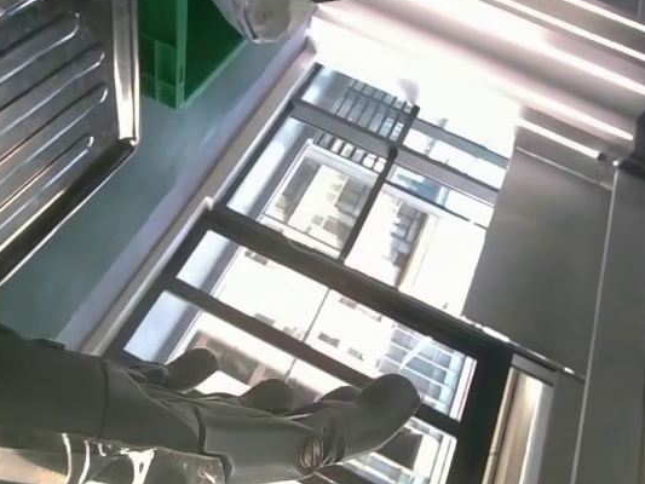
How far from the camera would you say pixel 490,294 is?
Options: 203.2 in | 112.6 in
112.6 in
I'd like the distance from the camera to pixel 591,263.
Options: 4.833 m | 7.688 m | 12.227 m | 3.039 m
3.039 m
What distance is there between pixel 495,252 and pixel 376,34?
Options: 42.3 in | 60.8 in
60.8 in
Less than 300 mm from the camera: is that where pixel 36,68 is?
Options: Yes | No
No
